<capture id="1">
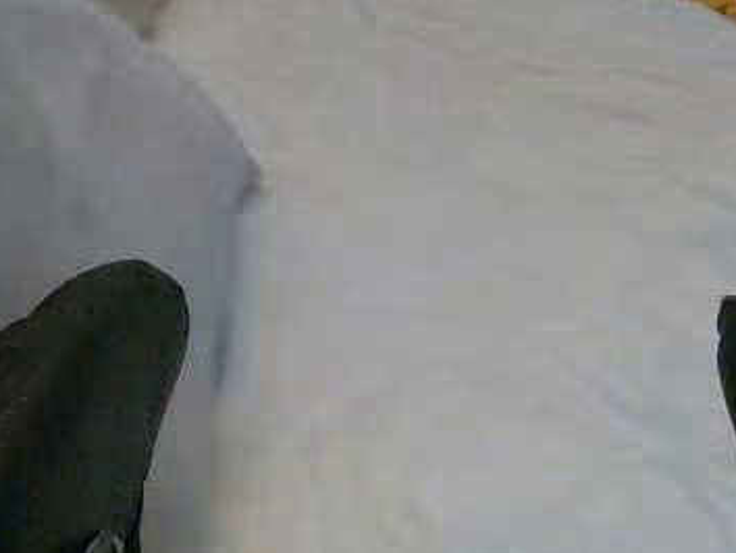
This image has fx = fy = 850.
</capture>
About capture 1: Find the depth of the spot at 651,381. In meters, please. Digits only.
0.443
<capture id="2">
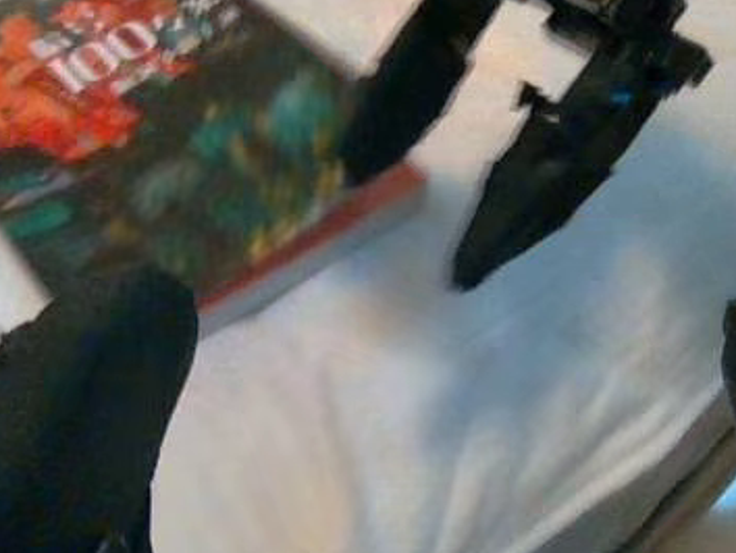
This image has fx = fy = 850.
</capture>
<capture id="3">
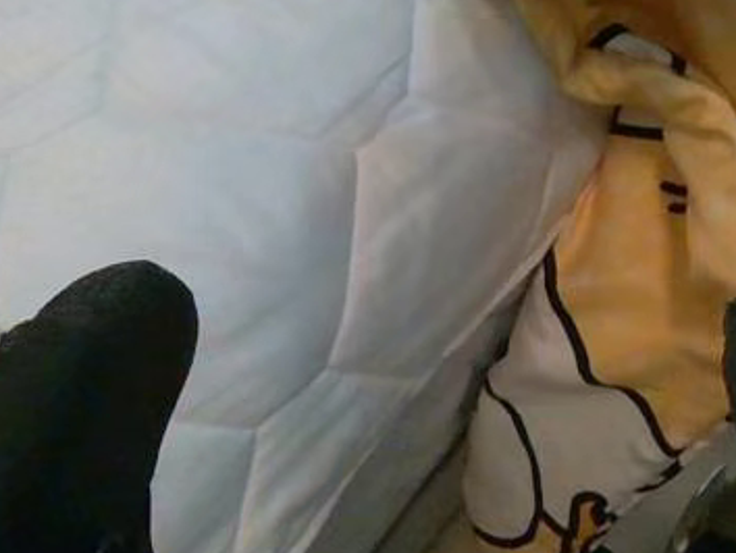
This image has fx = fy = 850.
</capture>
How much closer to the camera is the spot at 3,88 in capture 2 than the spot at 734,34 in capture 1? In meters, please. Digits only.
0.605
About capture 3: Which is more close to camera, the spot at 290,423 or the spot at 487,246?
spot at 290,423
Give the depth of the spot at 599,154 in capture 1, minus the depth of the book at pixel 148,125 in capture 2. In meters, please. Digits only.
0.345
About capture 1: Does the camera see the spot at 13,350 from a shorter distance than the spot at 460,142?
yes
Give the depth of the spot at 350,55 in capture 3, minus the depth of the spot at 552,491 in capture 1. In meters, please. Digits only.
-0.060
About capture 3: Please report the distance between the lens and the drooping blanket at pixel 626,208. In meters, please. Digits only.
0.395
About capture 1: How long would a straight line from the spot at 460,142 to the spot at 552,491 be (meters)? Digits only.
0.384
